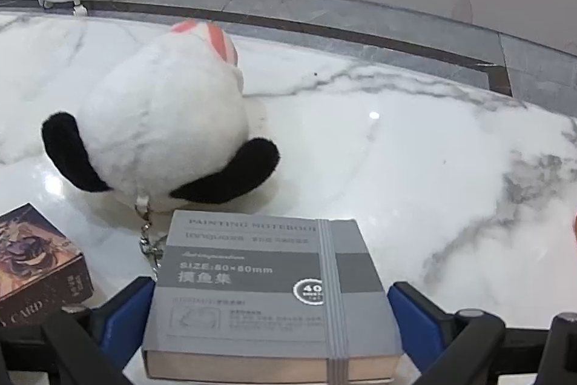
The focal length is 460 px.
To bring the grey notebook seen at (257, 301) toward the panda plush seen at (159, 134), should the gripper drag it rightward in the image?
no
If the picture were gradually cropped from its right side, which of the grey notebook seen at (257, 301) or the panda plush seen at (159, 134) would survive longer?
the panda plush
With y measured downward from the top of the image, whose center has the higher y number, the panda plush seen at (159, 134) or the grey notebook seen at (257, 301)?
the grey notebook
